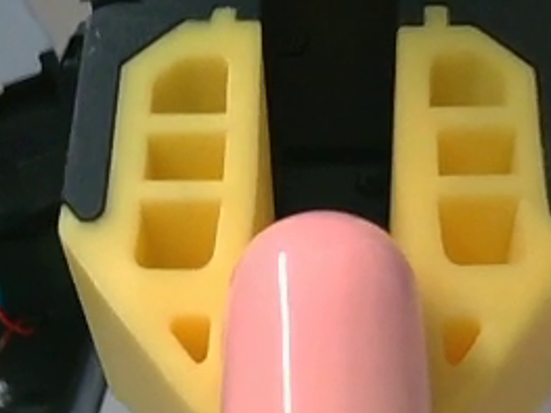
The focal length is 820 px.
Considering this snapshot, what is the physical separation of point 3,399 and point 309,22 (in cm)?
34.4

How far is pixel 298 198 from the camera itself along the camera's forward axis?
160mm

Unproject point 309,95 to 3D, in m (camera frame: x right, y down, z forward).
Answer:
(0.006, -0.020, 0.151)

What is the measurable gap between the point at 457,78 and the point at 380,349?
0.187 ft

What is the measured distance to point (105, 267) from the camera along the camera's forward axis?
0.338ft

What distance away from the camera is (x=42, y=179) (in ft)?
1.395

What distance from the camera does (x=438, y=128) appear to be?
111mm

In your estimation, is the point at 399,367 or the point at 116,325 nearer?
the point at 399,367

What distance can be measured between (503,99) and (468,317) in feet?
0.116

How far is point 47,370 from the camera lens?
44.5 centimetres

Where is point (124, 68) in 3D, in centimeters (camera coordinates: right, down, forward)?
(-2.1, -1.9, 12.1)

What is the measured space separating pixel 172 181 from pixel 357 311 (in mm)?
47

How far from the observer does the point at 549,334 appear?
10.0cm

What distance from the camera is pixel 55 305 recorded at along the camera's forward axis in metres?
0.470

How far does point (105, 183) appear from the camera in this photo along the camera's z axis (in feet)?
0.359

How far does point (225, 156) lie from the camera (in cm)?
11.1

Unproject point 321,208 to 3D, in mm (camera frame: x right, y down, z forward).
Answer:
(9, 1, 160)

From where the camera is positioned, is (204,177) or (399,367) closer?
(399,367)

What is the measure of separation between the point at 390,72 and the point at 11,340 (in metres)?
0.373

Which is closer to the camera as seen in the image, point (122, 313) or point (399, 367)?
point (399, 367)
